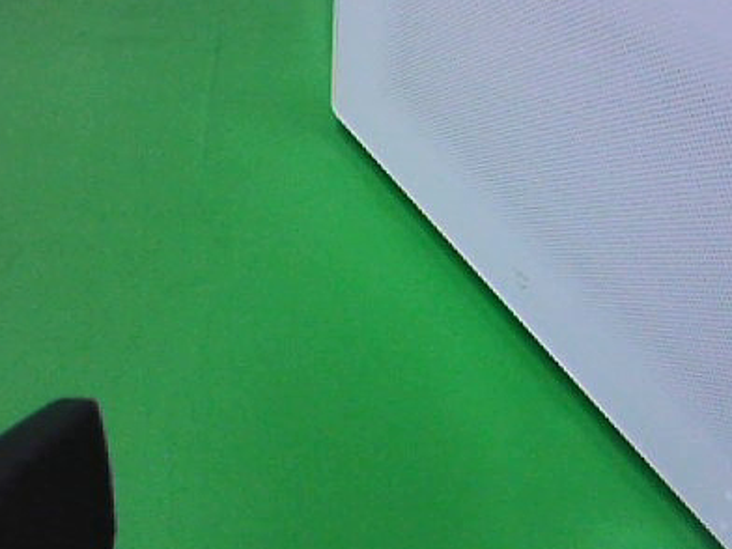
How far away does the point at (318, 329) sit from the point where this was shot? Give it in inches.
18.0 inches
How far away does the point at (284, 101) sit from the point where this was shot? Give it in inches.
22.1 inches
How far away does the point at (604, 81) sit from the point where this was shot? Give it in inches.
12.9 inches
